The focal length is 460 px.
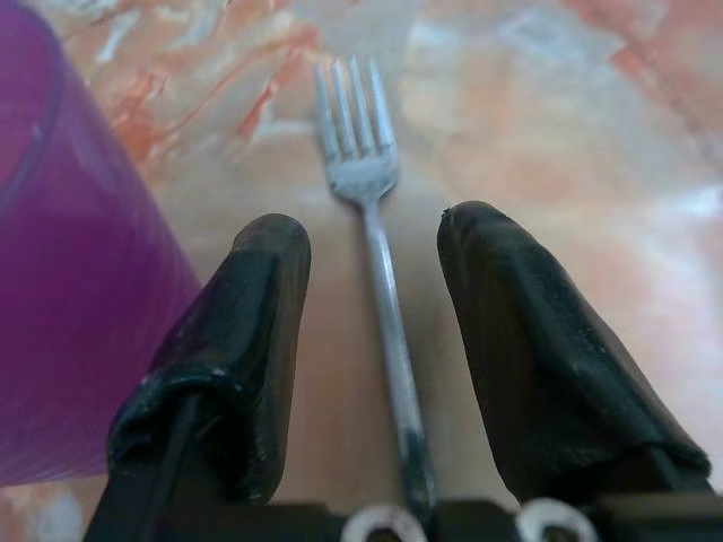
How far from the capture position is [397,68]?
181 millimetres

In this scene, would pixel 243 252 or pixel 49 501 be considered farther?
pixel 49 501

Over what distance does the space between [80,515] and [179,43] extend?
197 millimetres

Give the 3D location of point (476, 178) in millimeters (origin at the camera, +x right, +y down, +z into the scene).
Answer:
(37, -29, 148)

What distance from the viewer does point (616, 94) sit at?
0.162 metres

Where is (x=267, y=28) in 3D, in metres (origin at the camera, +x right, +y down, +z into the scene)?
(-0.044, -0.111, 0.209)

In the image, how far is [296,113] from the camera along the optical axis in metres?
0.174

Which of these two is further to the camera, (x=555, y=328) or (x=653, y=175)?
(x=653, y=175)

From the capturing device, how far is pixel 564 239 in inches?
5.20

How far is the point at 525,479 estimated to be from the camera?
0.066m

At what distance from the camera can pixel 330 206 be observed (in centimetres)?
14.7

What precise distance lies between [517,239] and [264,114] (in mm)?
131

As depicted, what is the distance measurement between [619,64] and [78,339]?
19.3 cm

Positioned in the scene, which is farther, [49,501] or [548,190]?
[548,190]

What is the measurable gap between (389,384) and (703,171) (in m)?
0.118

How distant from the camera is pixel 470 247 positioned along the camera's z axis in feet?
0.280

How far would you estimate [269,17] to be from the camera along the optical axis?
21.4cm
